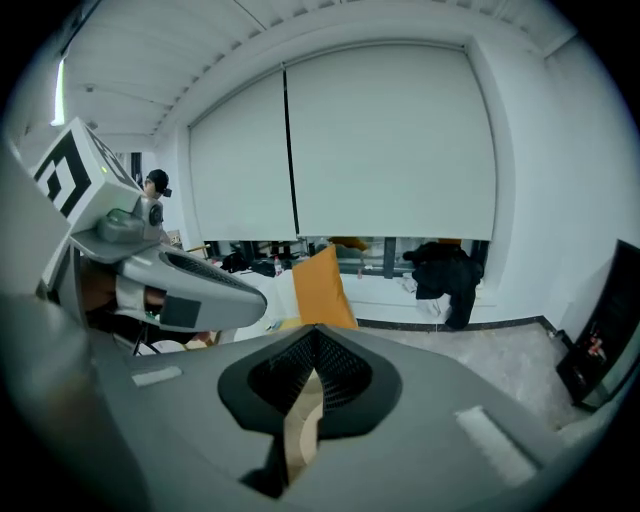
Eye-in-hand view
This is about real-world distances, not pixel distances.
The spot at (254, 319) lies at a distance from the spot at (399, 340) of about 55.0 inches.
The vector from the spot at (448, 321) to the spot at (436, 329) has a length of 5.8 inches.
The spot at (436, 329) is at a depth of 41.0 inches.
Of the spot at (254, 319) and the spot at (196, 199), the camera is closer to the spot at (254, 319).
